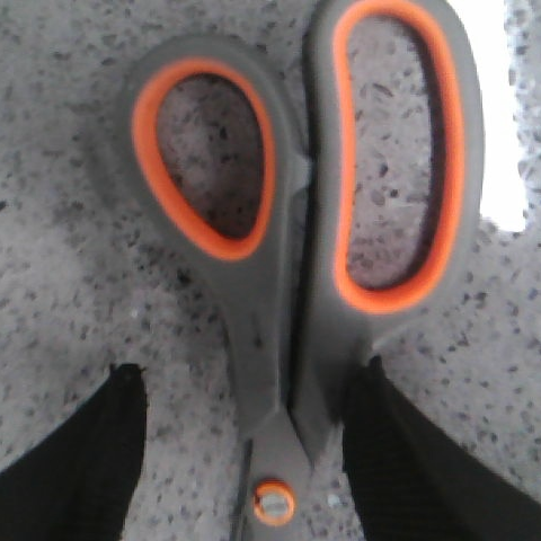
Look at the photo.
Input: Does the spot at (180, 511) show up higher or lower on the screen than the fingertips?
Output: Lower
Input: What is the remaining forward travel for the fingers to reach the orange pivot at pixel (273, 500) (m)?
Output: About 0.009 m
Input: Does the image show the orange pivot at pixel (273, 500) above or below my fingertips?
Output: Below
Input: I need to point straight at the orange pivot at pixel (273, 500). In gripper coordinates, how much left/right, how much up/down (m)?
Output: Right: 0.007 m, then down: 0.034 m
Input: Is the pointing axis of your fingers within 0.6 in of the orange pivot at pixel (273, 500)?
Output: No
